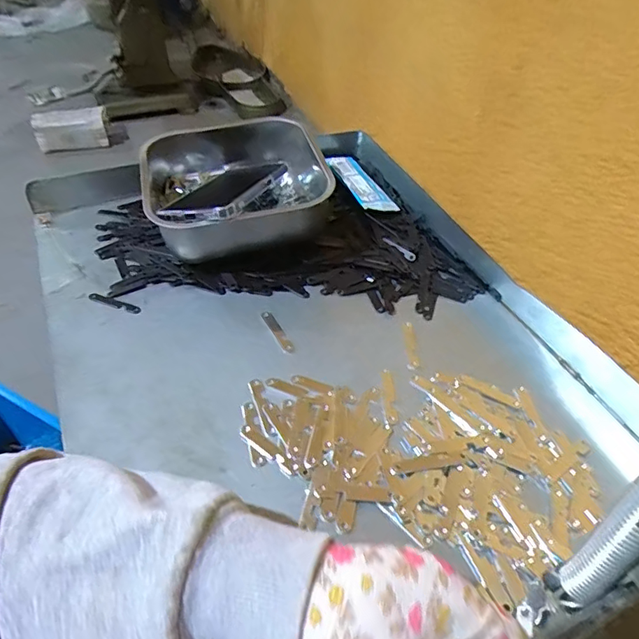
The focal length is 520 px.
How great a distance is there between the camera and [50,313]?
46.3 cm

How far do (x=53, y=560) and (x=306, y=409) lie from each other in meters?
0.197

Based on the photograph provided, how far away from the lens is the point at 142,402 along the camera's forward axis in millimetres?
396

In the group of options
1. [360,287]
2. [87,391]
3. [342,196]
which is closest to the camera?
[87,391]

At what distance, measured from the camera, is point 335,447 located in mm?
373

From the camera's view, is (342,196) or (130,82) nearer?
(342,196)

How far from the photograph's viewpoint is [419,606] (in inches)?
8.60

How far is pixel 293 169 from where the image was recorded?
0.575 meters

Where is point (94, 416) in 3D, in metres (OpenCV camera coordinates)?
(-0.167, 0.072, 0.386)

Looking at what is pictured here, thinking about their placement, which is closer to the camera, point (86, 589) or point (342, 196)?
point (86, 589)

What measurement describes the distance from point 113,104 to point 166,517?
2.375 m

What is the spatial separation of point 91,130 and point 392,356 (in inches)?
84.11

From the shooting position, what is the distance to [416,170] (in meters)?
1.652

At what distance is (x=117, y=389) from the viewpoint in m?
0.404

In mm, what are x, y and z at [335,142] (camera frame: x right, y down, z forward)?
(21, -227, 668)

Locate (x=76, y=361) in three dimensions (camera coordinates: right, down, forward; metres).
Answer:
(-0.201, 0.035, 0.430)

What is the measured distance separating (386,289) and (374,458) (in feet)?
0.604

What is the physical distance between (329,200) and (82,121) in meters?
1.942

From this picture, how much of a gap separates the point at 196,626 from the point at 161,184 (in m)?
0.478

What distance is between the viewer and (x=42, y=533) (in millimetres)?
249

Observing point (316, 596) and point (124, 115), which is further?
point (124, 115)

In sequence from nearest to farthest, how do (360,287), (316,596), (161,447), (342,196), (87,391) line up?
(316,596) → (161,447) → (87,391) → (360,287) → (342,196)

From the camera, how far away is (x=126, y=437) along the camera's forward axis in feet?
1.228
